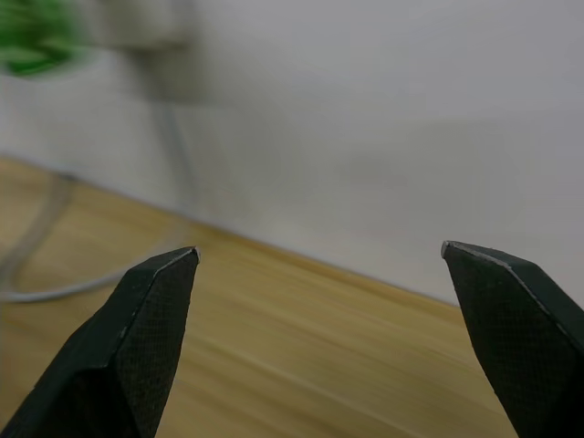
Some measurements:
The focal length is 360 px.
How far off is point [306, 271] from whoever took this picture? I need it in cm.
27.0 cm.
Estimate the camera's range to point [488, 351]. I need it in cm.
Roughly 8.0 cm.
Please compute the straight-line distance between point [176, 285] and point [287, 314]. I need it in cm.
I get 16.7 cm.
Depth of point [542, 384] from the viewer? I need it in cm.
6.4 cm from the camera.
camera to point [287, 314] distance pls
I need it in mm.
Roughly 243 mm from the viewpoint.
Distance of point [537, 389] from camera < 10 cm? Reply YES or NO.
YES
